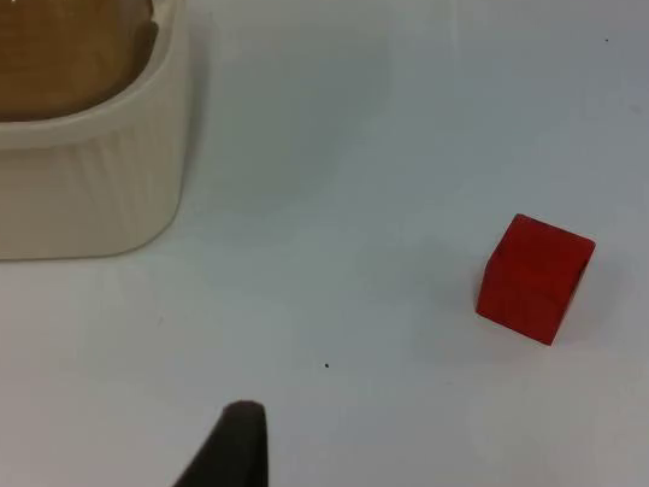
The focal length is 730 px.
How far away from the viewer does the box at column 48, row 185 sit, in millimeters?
About 434 mm.
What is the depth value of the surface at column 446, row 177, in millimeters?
About 548 mm.
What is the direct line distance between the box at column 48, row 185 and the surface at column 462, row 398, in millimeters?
About 274 mm.
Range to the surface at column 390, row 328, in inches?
About 18.1 in.
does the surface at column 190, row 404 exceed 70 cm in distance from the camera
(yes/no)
No.
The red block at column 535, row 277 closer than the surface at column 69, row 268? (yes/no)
Yes.
